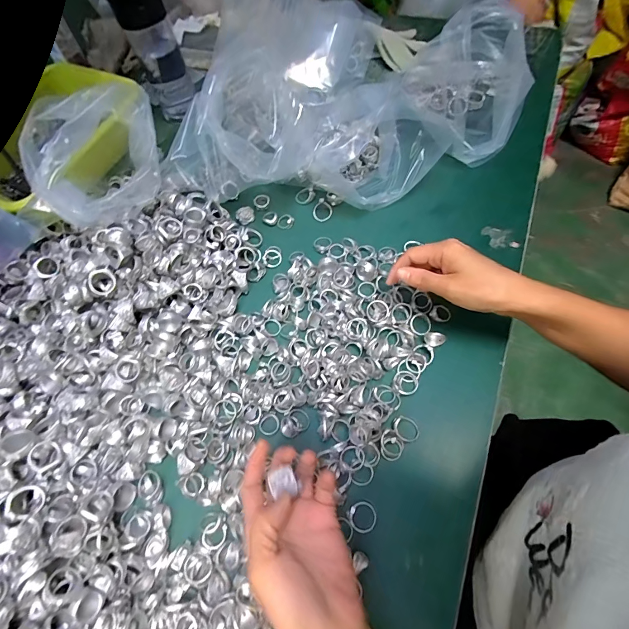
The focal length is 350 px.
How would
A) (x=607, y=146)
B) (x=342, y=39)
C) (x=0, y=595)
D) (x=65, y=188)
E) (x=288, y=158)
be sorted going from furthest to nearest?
1. (x=607, y=146)
2. (x=342, y=39)
3. (x=288, y=158)
4. (x=65, y=188)
5. (x=0, y=595)

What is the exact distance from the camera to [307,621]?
20.5 centimetres

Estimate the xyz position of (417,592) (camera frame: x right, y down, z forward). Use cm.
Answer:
(9.2, 24.8, 31.4)

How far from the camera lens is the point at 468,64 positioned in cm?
54.8

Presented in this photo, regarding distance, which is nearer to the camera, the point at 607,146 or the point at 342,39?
the point at 342,39

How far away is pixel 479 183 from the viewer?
1.554 ft

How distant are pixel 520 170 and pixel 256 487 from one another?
497 mm

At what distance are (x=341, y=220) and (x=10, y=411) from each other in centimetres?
42.0

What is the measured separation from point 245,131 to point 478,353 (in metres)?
0.462

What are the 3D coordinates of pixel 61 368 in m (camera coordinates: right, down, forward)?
(-0.257, 0.054, 0.358)

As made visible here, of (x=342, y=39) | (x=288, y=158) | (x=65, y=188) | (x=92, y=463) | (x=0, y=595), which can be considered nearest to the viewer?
(x=0, y=595)

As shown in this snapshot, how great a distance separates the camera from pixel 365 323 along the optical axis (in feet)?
1.279

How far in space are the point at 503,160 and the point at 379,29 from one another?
1.110 ft

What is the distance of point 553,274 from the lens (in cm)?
123.0

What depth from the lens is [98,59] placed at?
0.685m

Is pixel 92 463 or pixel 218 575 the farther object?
pixel 92 463

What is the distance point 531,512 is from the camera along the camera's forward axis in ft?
0.866

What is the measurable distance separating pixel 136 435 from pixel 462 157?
0.533m

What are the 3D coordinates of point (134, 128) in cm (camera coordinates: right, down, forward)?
(-21.4, -22.0, 41.8)

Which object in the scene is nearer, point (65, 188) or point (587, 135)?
point (65, 188)

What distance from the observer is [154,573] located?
0.309 metres

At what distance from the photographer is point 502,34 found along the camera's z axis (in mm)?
423

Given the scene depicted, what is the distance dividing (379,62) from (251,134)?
0.277 m
